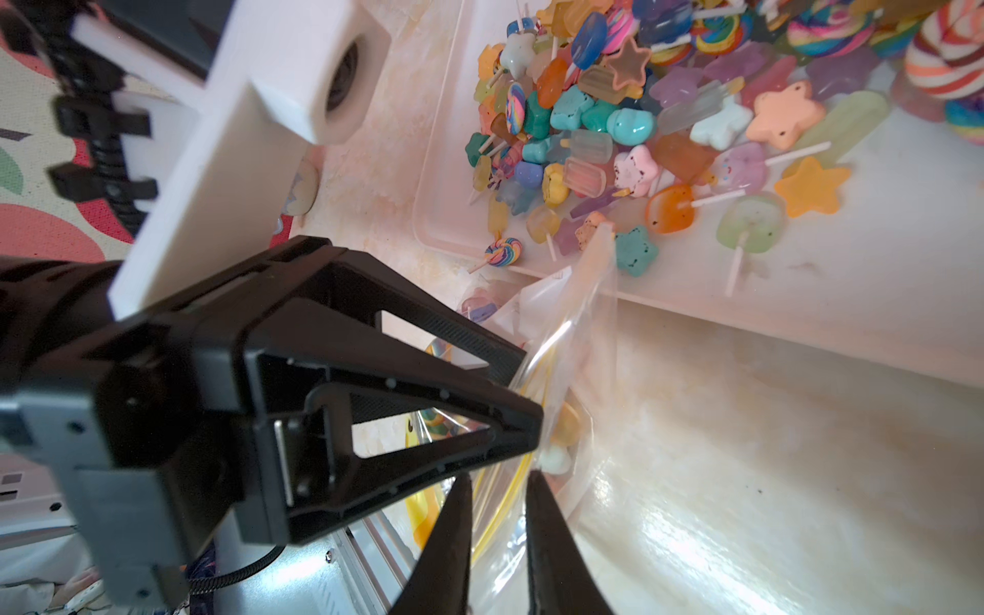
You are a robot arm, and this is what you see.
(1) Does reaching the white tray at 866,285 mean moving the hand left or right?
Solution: Right
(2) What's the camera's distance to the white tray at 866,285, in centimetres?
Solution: 12.2 cm
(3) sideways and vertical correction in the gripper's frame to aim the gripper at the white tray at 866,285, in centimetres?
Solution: Right: 13.2 cm, up: 3.7 cm
